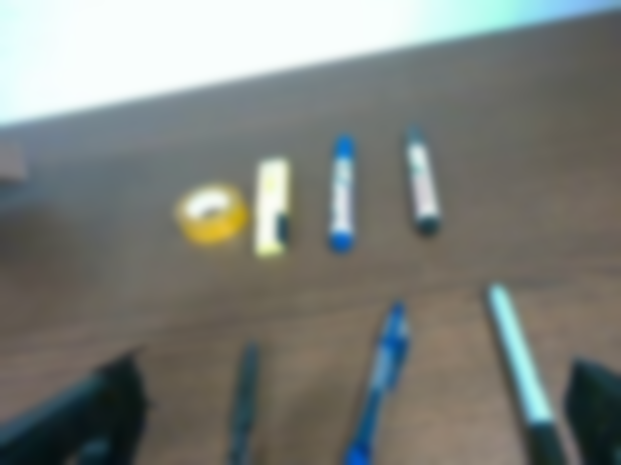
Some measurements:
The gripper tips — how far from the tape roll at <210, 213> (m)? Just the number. 0.299
